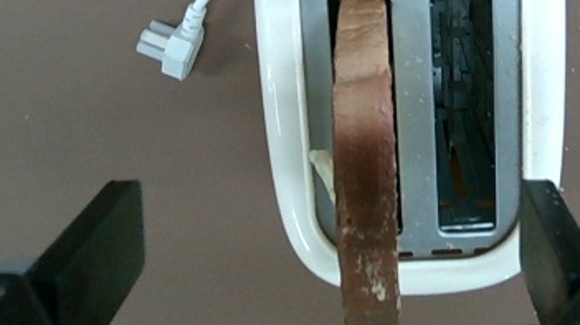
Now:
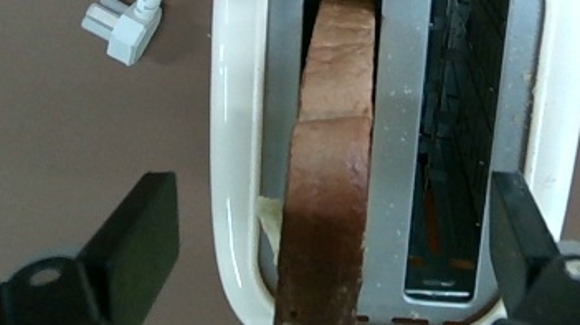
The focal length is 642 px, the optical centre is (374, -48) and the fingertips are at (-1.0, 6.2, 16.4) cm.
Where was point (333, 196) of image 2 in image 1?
[367, 131]
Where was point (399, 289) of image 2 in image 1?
[434, 226]
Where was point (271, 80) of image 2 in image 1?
[309, 63]
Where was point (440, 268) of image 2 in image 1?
[467, 208]
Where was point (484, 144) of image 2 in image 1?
[491, 99]
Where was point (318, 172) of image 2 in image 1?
[354, 115]
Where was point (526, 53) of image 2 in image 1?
[511, 17]
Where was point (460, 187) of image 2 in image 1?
[479, 144]
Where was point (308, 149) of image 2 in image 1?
[345, 100]
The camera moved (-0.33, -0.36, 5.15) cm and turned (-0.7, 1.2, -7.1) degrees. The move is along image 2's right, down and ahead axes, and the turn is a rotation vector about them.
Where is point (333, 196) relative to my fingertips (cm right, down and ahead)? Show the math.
Same point in image 1: (367, 131)
Lens distortion: small
Without the rotation = (367, 131) rotated by (0.7, -1.2, 7.1) degrees = (332, 120)
Shift in y = 120 − 196 = -76 px
Pixels from centre = 120 − (-48) = 168 px
Depth = (focal length × move down − pixels from centre × move ahead) / shift = (642 × (-0.36) − 168 × 5.15) / (-76) = (-231.12 − 865.2) / (-76) = -1096.32 / (-76) = 14.4 cm
Right of the camera = (x − centre x) × depth / focal length = (333 − 374) × 14.4 / 642 = -0.9 cm
Down from the camera = (y − centre y) × depth / focal length = (196 − (-48)) × 14.4 / 642 = 5.5 cm
From the fingertips = (right, down, depth) − fingertips = (-0.9, 5.5, 14.4) − (-1.0, 6.2, 16.4) = (0.1, -0.7, -2.0) cm
Between the fingers? yes
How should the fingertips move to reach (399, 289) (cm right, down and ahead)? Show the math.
Same point in image 1: (434, 226)
Lens distortion: small
Without the rotation = (434, 226) rotated by (0.7, -1.2, 7.1) degrees = (387, 221)
Shift in y = 221 − 289 = -68 px
Pixels from centre = 221 − (-48) = 269 px
Depth = (focal length × move down − pixels from centre × move ahead) / shift = (642 × (-0.36) − 269 × 5.15) / (-68) = (-231.12 − 1385.35) / (-68) = -1616.47 / (-68) = 23.8 cm
Right of the camera = (x − centre x) × depth / focal length = (399 − 374) × 23.8 / 642 = 0.9 cm
Down from the camera = (y − centre y) × depth / focal length = (289 − (-48)) × 23.8 / 642 = 12.5 cm
From the fingertips = (right, down, depth) − fingertips = (0.9, 12.5, 23.8) − (-1.0, 6.2, 16.4) = (1.9, 6.3, 7.4) cm
Between the fingers? no
